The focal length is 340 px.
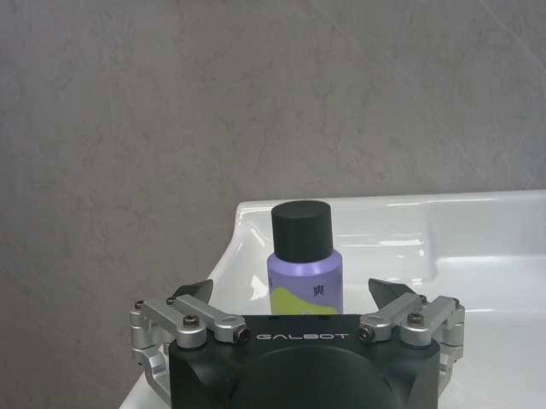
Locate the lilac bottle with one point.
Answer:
[302, 231]

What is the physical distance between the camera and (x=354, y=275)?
0.342 m

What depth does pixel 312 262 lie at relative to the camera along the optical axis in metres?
0.182

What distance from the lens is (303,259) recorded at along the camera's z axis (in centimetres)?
18.2
